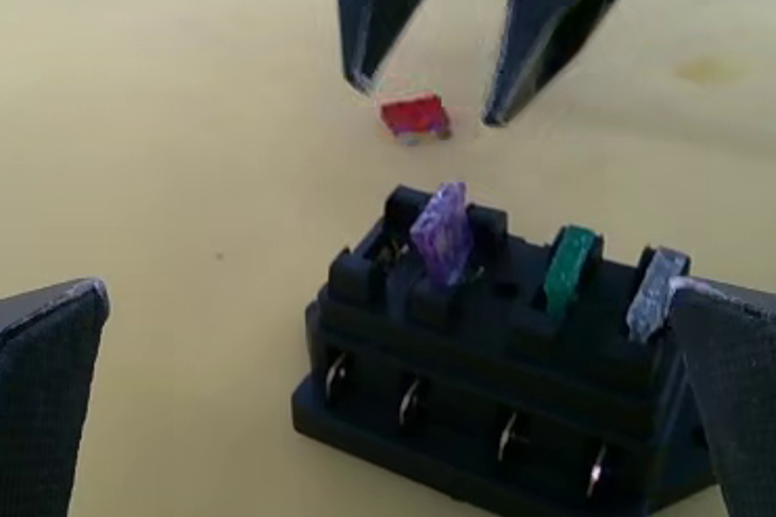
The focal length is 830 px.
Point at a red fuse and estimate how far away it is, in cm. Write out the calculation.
Pixel: (421, 116)
Opposite edges: (385, 124), (449, 115)
Span in pixels = sqrt((449 - 385)**2 + (124 - 115)**2) = 65 px
Actual span ~ 1.9 cm
Distance = focal length * actual span / span in pixels = 830 * 1.9 / 65 = 24.3 cm
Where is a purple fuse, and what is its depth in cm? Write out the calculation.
Pixel: (440, 235)
Opposite edges: (435, 193), (448, 286)
Span in pixels = sqrt((448 - 435)**2 + (286 - 193)**2) = 94 px
Actual span ~ 1.7 cm
Distance = focal length * actual span / span in pixels = 830 * 1.7 / 94 = 15.0 cm
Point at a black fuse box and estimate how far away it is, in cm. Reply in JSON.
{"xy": [546, 419], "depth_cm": 13.5}
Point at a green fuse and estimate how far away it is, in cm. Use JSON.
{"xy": [574, 245], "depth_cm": 14.0}
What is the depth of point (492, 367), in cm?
13.8
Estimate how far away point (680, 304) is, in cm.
9.8
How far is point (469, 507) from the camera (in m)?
0.147
